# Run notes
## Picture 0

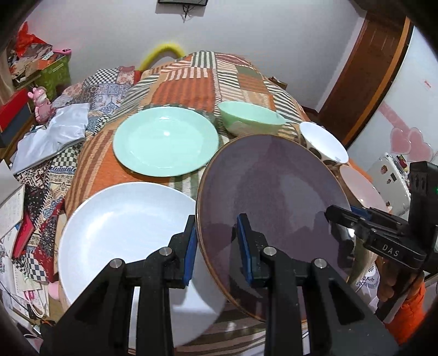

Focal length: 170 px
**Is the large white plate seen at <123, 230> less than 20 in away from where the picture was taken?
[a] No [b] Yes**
[b]

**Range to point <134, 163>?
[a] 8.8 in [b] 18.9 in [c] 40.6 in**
[a]

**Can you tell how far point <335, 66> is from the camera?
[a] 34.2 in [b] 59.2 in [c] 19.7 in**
[b]

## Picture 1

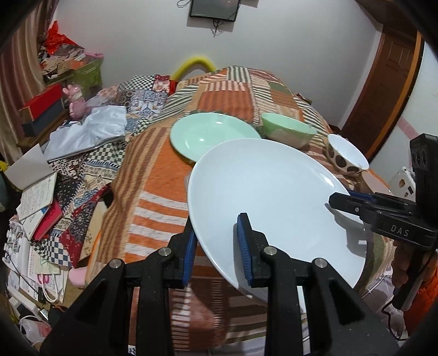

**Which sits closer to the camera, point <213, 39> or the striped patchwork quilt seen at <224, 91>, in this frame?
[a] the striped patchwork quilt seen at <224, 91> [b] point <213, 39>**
[a]

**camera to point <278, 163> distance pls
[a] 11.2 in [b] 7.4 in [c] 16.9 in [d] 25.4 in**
[b]

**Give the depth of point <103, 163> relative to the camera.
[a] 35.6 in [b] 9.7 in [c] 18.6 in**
[c]

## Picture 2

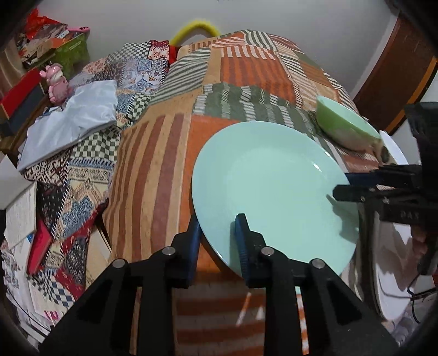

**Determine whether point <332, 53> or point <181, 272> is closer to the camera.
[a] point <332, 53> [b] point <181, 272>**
[b]

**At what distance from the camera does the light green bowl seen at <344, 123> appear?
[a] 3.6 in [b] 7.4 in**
[b]

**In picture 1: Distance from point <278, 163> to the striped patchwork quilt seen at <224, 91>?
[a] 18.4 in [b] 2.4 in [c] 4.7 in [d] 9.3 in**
[a]

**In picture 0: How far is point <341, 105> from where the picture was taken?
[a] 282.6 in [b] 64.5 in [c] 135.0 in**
[b]

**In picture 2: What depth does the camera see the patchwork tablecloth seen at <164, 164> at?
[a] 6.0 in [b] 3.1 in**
[a]

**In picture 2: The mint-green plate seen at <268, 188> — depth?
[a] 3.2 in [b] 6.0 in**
[b]

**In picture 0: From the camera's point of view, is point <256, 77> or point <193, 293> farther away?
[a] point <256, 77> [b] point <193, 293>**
[a]

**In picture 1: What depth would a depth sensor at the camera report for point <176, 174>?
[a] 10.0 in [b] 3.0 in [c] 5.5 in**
[a]

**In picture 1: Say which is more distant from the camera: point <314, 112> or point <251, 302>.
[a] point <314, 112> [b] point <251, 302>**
[a]

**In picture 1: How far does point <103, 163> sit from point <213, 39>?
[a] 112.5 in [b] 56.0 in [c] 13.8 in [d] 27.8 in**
[b]

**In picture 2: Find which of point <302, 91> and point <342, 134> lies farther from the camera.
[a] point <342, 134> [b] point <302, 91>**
[b]

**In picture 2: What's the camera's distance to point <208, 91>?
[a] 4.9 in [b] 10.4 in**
[b]

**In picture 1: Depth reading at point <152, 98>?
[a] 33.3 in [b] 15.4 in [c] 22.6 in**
[a]

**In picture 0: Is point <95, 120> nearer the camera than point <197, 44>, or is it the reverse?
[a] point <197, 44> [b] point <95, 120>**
[b]

